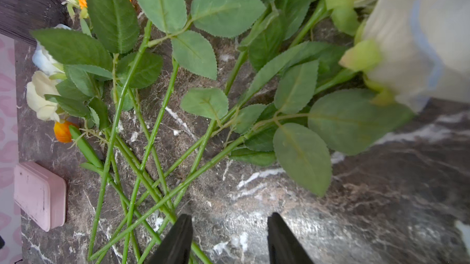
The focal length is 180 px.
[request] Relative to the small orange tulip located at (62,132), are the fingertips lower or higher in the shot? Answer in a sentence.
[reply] The fingertips are lower in the shot.
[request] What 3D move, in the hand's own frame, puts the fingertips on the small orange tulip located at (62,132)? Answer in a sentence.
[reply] The gripper should go 28.0 centimetres to the left, 5.7 centimetres down and 19.4 centimetres forward.
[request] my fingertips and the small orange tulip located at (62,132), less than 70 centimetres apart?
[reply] yep
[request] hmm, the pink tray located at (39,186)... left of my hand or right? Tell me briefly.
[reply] Confirmed: left.
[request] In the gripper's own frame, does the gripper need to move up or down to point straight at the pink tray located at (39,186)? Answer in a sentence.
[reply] In the gripper's frame, pointing straight at the pink tray located at (39,186) requires the gripper to move down.
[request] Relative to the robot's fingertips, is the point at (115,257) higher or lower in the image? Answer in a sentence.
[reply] In the image, the point at (115,257) appears lower than the robot's fingertips.
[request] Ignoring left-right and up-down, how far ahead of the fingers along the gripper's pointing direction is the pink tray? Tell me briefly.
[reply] Still 18.1 centimetres.
